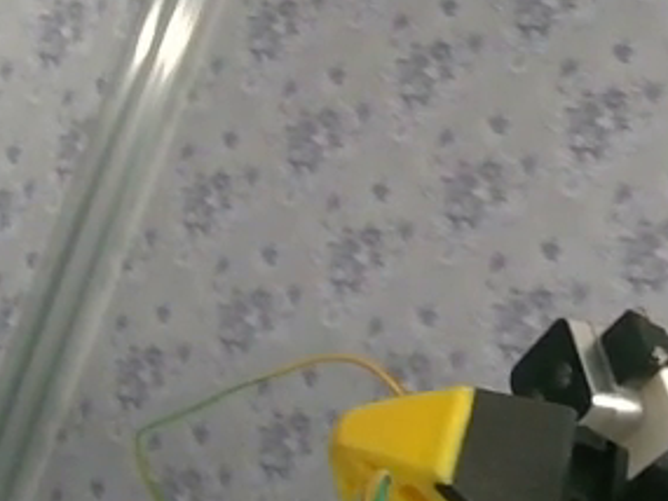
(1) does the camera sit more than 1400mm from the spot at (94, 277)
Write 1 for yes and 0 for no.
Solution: 0
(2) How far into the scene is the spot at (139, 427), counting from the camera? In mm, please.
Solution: 638mm.
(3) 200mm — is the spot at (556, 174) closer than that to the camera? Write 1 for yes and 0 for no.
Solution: 0
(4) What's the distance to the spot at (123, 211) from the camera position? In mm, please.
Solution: 650mm.
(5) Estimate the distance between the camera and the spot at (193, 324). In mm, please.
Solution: 634mm.
